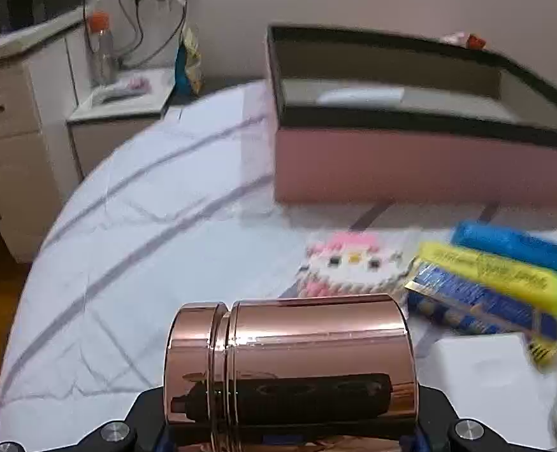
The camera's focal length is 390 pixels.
* **the rose-gold metal canister near (291, 382) distance to camera:** 8 cm
* **point (480, 135) → the rose-gold metal canister near (291, 382) length:** 19 cm
* **the white box near (489, 376) distance to camera:** 12 cm
* **Euclidean distance the white box near (489, 376) to the yellow marker near (501, 271):** 7 cm
